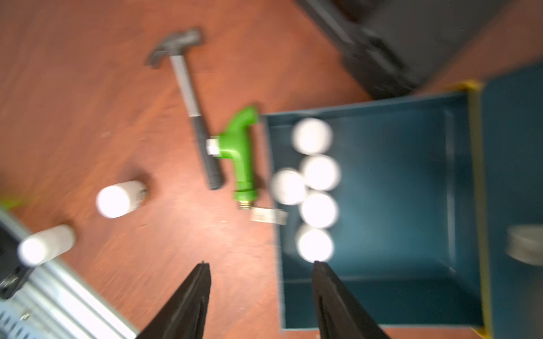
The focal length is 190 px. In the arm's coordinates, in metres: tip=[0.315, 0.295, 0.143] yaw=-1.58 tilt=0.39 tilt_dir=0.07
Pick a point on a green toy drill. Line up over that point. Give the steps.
Green toy drill: pixel (238, 153)
Where the gripper would land: (269, 204)
Offset right in the image ≈ -0.034 m
Offset up in the image ≈ 0.057 m
Image right, in the arm's axes = (cos(yaw), sin(yaw)) = (cos(-1.58), sin(-1.58)) = (-0.009, -1.000)
Image up, in the arm's axes = (-sin(yaw), cos(yaw)) = (1.000, -0.009)
Move = offset right * image right + offset up * image up = -0.034 * (-0.009, -1.000) + 0.057 * (1.000, -0.009) = (0.057, 0.033) m
Target = tip + move = (0.315, 0.295) + (0.057, 0.033) = (0.372, 0.328) m
Length of the move = sqrt(0.057^2 + 0.033^2) = 0.066 m
Lined up to begin with (within 0.02 m)? 0.066 >= 0.02, so no
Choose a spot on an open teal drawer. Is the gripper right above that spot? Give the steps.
Open teal drawer: pixel (396, 175)
Where the gripper would land: (269, 204)
Offset right in the image ≈ 0.144 m
Offset up in the image ≈ 0.034 m
Image right, in the arm's axes = (cos(yaw), sin(yaw)) = (cos(-1.58), sin(-1.58)) = (-0.009, -1.000)
Image up, in the arm's axes = (-sin(yaw), cos(yaw)) = (1.000, -0.009)
Move = offset right * image right + offset up * image up = 0.144 * (-0.009, -1.000) + 0.034 * (1.000, -0.009) = (0.033, -0.144) m
Target = tip + move = (0.315, 0.295) + (0.033, -0.144) = (0.348, 0.151) m
Length of the move = sqrt(0.033^2 + (-0.144)^2) = 0.148 m
Lined up (within 0.02 m)? 0.148 >= 0.02, so no
